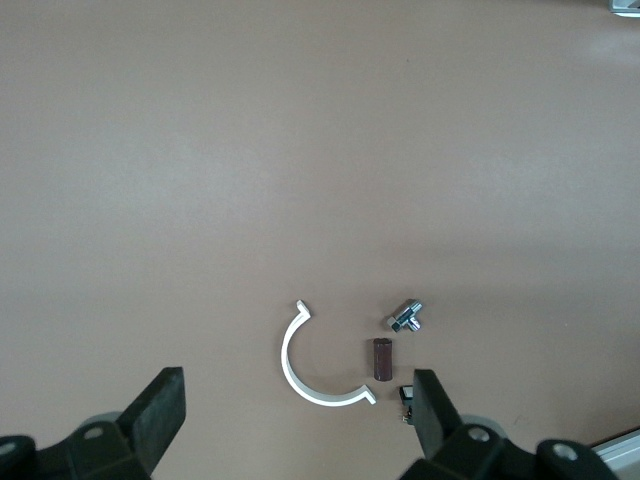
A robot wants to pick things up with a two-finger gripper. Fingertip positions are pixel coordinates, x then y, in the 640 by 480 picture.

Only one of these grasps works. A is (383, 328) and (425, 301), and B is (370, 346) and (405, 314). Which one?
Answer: A

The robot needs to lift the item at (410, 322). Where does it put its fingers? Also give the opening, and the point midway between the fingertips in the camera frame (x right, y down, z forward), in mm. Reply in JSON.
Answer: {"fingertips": [[397, 305], [420, 331]], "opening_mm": 57, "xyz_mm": [136, 118, 613]}

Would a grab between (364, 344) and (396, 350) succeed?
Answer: Yes

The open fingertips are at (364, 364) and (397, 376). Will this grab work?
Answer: Yes

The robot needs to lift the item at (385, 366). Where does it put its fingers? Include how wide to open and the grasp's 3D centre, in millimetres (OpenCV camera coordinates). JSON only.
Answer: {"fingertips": [[367, 358], [395, 357]], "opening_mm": 45, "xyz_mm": [93, 182, 617]}

